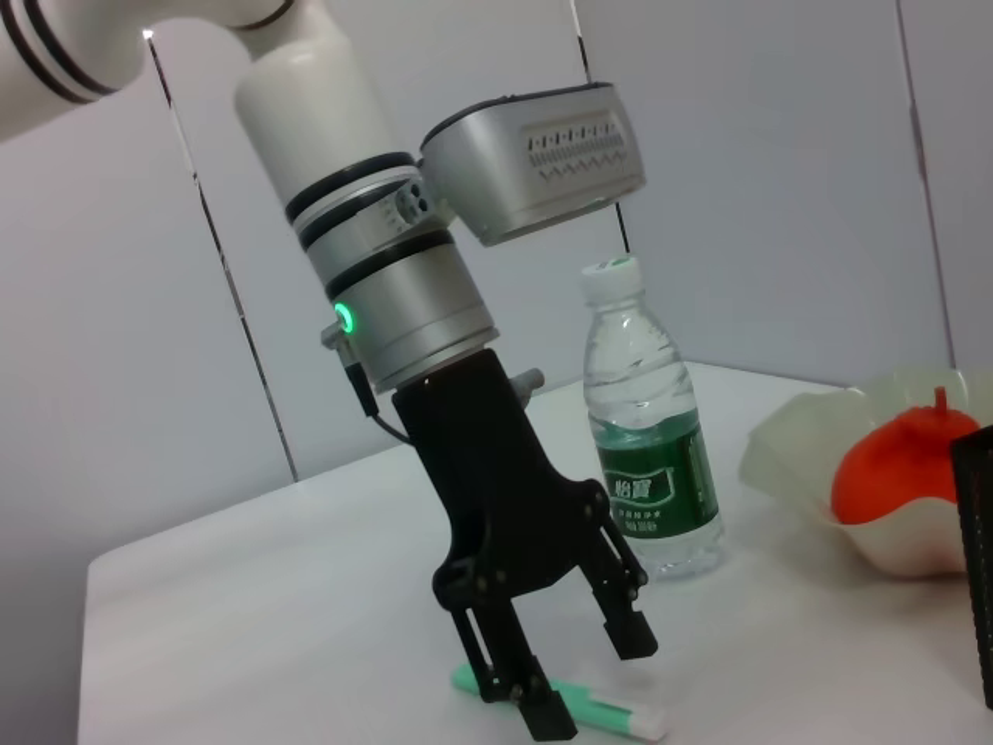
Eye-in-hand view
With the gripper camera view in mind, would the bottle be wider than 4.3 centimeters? yep
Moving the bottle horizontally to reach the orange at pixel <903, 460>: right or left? right
